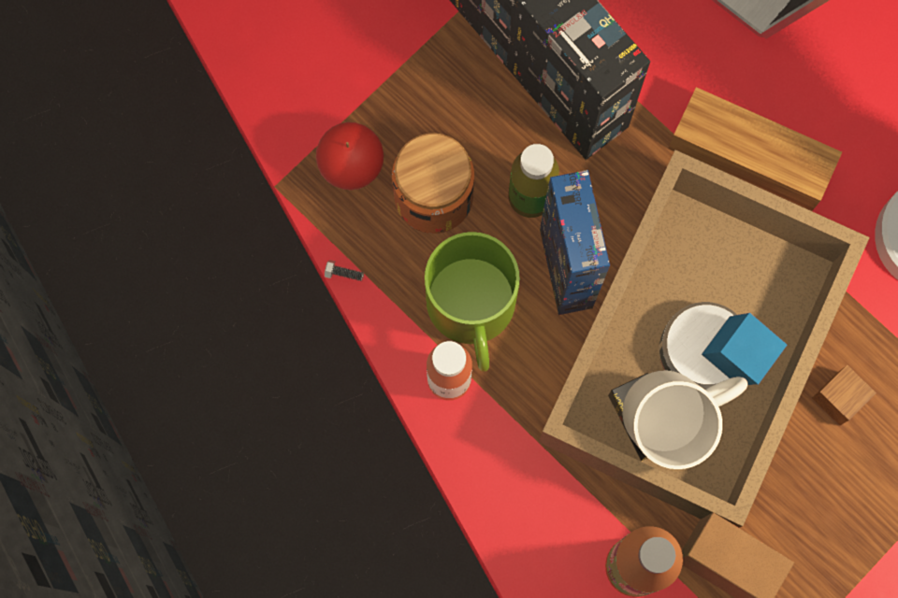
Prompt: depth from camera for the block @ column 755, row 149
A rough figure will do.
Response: 5 feet

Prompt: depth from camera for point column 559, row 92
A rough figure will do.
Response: 5 feet

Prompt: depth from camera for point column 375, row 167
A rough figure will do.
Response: 5 feet

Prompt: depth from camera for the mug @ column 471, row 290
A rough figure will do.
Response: 5 feet

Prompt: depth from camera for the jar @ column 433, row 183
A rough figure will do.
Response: 5 feet

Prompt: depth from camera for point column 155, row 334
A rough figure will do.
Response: 7 feet

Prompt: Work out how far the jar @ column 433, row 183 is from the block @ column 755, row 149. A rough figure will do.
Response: 1 foot

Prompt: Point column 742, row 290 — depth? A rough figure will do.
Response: 5 feet

